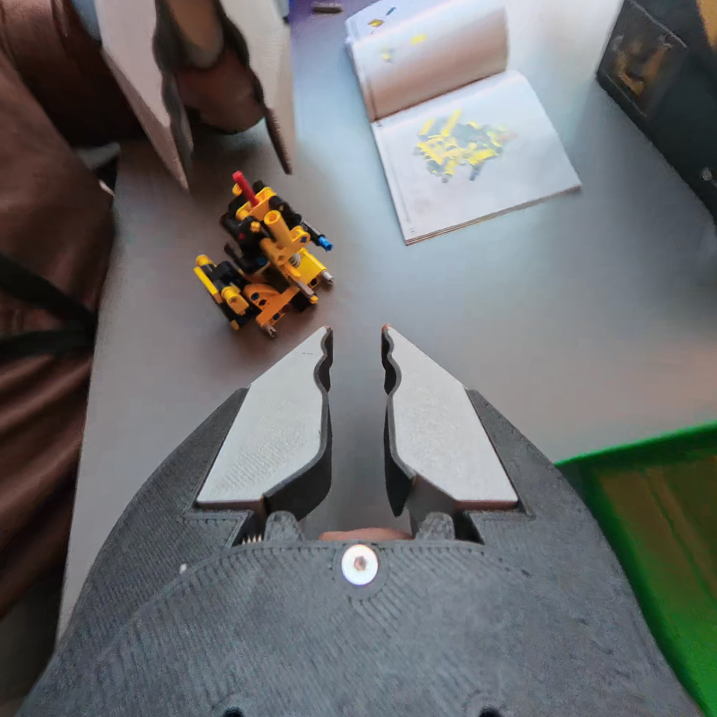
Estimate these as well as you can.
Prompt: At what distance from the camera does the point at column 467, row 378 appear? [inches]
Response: About 6.0 inches

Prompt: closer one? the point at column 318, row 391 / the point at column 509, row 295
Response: The point at column 318, row 391

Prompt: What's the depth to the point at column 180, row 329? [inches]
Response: About 8.3 inches

